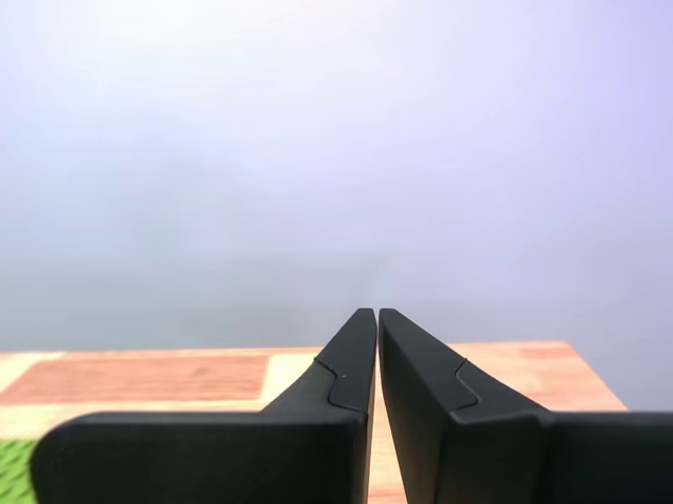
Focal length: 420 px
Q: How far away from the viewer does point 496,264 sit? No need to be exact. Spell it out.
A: One thousand twenty-four millimetres.
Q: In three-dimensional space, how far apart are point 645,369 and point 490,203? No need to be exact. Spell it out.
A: Six hundred seventy-one millimetres.
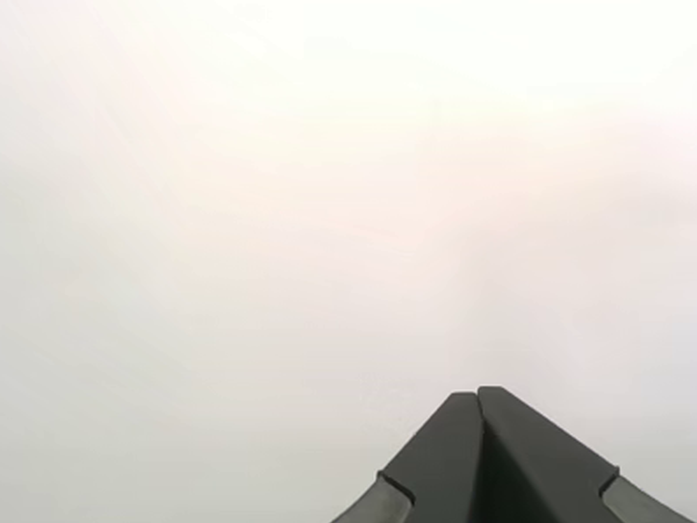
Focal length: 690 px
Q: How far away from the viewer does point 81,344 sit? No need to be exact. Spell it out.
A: Nine hundred seven millimetres.
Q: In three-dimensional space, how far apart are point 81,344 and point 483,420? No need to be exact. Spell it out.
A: Eight hundred ninety-six millimetres.
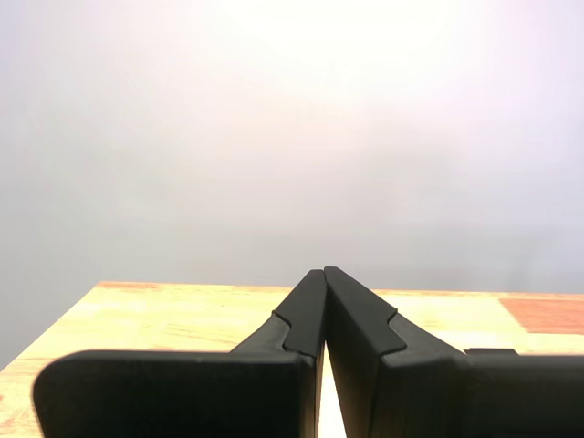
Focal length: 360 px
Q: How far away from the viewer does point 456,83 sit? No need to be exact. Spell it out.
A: Eight hundred ninety-six millimetres.
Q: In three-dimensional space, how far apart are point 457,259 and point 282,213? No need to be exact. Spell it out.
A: Five hundred thirty-four millimetres.
